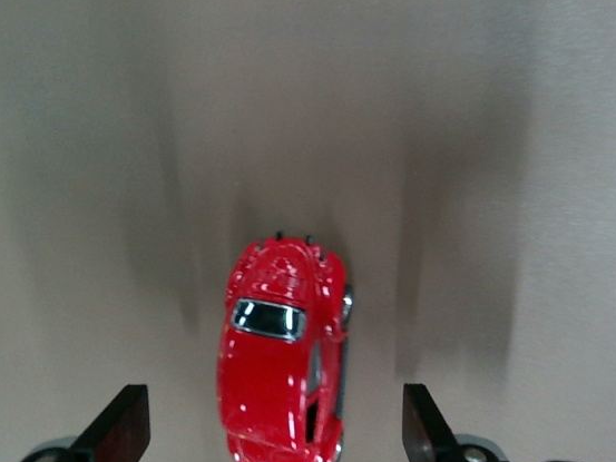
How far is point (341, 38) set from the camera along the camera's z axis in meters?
0.13

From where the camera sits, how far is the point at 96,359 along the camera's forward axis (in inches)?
8.64

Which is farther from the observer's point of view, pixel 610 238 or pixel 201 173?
pixel 201 173

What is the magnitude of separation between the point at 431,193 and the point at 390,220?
16 millimetres

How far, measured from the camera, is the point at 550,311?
13.6 cm

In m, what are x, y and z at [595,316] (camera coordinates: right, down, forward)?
(0.088, 0.026, 0.131)

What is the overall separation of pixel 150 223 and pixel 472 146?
0.414ft

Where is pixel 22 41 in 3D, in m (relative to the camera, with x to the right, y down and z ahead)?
(-0.114, -0.075, 0.169)

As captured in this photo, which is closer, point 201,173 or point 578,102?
point 578,102

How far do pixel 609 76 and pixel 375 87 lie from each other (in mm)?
61

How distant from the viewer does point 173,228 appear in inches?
6.88

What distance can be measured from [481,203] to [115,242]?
0.15 metres

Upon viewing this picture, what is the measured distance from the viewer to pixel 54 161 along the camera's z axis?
0.605 feet

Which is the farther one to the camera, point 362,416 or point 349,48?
point 362,416

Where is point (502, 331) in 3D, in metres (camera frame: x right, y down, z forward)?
(0.064, 0.033, 0.143)

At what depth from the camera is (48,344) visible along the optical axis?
0.23 meters

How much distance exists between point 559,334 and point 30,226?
0.23 meters

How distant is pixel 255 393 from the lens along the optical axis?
13.5cm

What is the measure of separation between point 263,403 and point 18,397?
0.20m

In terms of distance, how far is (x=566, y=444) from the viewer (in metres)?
0.15

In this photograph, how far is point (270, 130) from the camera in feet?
0.48
